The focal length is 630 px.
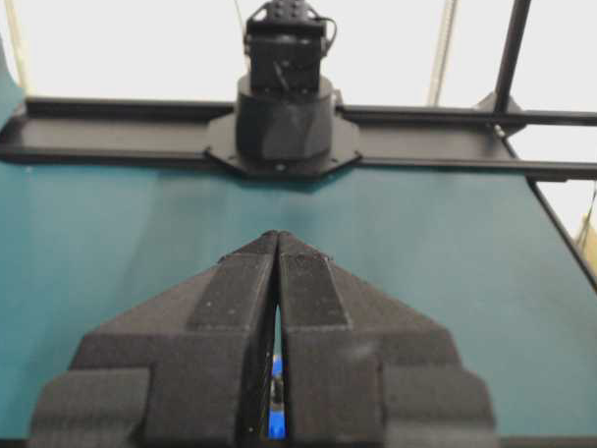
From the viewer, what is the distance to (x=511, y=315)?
0.58m

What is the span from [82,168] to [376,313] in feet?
2.53

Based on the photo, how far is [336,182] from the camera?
790mm

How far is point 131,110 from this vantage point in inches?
38.23

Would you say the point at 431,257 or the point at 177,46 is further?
the point at 177,46

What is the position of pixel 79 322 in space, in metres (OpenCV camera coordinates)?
(-0.195, 0.088, 0.552)

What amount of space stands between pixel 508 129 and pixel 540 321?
483 millimetres

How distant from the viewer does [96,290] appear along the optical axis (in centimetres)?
59.1

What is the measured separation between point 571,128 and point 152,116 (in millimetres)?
702

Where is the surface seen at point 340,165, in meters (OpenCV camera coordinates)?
(0.054, -0.076, 0.809)

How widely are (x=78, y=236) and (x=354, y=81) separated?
3.033 feet

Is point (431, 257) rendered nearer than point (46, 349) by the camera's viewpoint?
No

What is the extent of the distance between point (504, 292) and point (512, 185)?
23.3 centimetres

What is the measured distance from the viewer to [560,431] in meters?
0.46

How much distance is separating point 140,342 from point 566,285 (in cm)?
60.7

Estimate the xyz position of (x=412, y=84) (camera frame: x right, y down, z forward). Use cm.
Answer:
(26.7, -32.4, 145.8)

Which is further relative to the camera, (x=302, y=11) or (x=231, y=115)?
(x=231, y=115)

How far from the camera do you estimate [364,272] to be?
24.74 inches

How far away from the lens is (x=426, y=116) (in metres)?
0.97

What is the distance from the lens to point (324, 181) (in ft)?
2.60

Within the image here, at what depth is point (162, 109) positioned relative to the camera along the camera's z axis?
965 mm

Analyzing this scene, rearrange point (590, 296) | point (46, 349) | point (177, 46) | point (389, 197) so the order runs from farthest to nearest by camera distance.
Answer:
point (177, 46)
point (389, 197)
point (590, 296)
point (46, 349)

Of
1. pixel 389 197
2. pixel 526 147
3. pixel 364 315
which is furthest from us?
pixel 526 147
